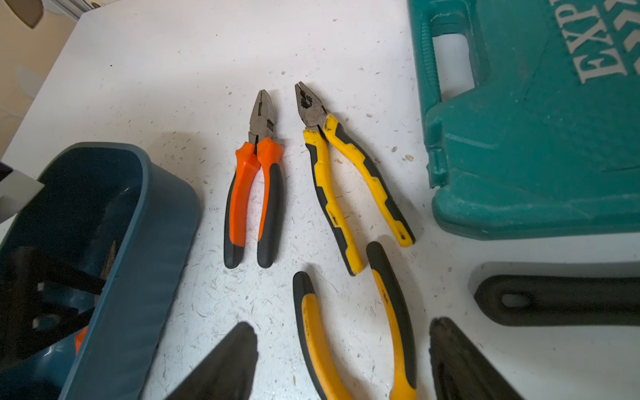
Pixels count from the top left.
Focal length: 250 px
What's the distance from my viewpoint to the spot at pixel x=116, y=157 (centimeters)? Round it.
26 centimeters
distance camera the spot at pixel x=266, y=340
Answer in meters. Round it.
0.20 meters
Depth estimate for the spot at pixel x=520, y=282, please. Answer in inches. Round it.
5 inches
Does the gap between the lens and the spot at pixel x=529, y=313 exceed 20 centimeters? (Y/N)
N
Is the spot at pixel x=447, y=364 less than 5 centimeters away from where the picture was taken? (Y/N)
N
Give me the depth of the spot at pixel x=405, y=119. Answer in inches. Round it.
8 inches
